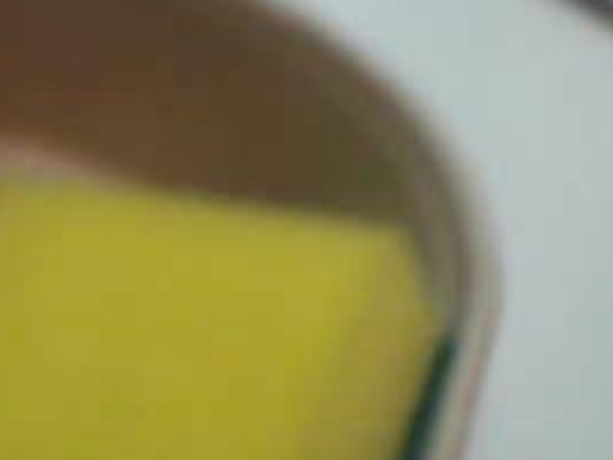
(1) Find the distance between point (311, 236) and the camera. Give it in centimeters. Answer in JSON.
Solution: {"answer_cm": 14}
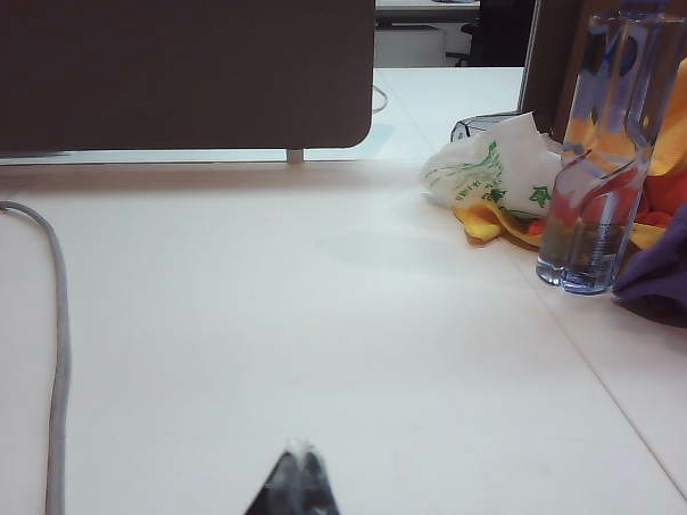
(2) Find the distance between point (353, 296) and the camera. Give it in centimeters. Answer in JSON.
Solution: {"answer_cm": 42}
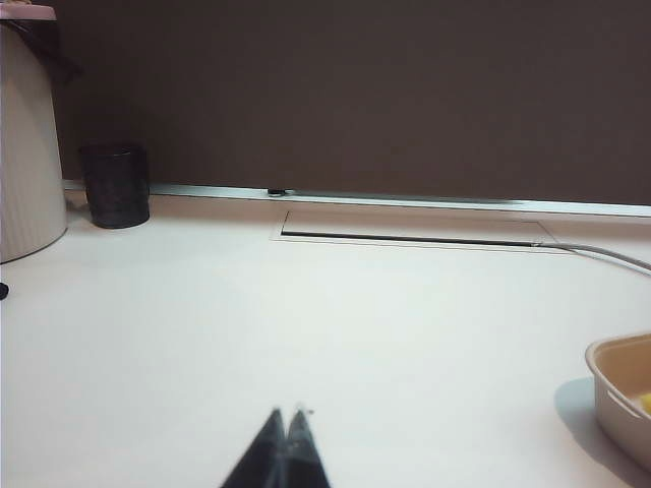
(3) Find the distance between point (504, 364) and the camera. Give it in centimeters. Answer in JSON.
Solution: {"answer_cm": 39}
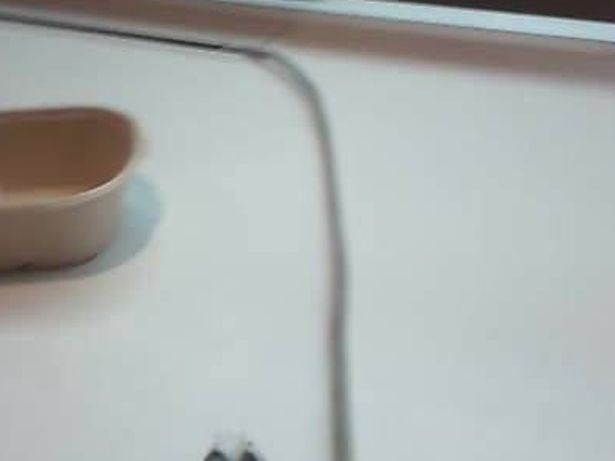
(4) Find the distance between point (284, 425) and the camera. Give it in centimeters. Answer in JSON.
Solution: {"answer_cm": 29}
